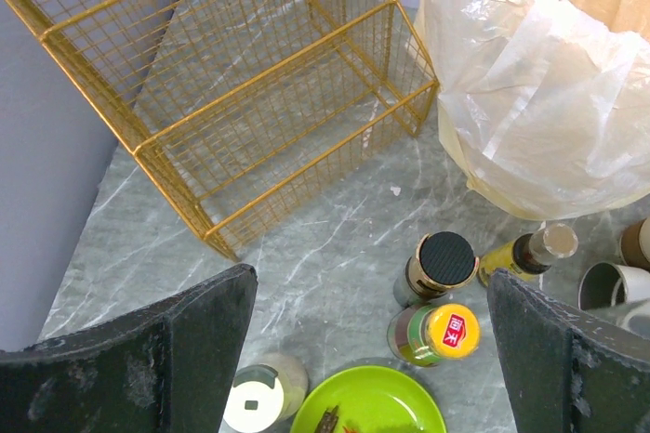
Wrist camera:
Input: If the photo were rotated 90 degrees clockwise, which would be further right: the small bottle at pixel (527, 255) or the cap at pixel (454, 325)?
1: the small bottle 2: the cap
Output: 1: the small bottle
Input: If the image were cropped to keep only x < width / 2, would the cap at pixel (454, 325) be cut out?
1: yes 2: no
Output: 1: yes
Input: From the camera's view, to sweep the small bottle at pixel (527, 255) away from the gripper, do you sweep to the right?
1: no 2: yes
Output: 2: yes
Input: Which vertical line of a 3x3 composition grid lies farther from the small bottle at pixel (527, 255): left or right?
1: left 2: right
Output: 1: left
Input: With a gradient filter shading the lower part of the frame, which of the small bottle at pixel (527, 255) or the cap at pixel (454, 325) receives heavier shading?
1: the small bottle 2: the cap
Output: 2: the cap
